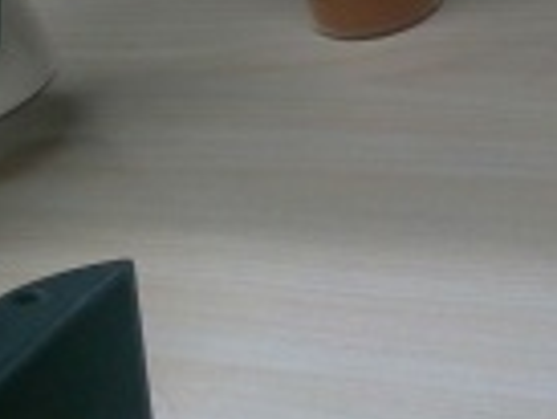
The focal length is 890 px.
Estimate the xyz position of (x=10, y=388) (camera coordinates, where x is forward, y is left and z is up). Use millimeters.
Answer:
(72, 19, -13)

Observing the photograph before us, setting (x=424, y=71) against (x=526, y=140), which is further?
(x=424, y=71)

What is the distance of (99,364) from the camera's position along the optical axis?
3.36 inches

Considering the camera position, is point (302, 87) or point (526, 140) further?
point (302, 87)

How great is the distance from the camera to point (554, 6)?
377mm

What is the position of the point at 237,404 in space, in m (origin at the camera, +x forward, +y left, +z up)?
(0.252, 0.010, -0.054)

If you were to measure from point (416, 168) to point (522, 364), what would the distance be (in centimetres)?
10.0

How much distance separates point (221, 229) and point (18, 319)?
23.5 cm

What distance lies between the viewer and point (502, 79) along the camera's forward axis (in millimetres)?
342

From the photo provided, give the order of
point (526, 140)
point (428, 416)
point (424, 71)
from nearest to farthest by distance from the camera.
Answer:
point (428, 416)
point (526, 140)
point (424, 71)

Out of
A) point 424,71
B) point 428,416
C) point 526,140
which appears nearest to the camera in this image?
point 428,416

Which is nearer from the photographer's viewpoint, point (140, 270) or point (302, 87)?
point (140, 270)

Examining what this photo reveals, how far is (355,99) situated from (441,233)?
0.316 ft

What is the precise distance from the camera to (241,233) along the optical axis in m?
0.31

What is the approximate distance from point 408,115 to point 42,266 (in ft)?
0.46

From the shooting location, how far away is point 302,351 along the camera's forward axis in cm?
26.0

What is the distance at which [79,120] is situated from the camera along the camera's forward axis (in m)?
0.41

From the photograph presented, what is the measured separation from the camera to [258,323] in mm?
275

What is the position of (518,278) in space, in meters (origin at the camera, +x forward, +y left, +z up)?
(0.256, -0.071, -0.021)

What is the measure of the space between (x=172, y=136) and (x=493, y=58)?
133mm

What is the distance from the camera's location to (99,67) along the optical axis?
1.443 feet

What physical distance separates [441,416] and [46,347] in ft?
0.55

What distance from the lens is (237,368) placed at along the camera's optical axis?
263 millimetres
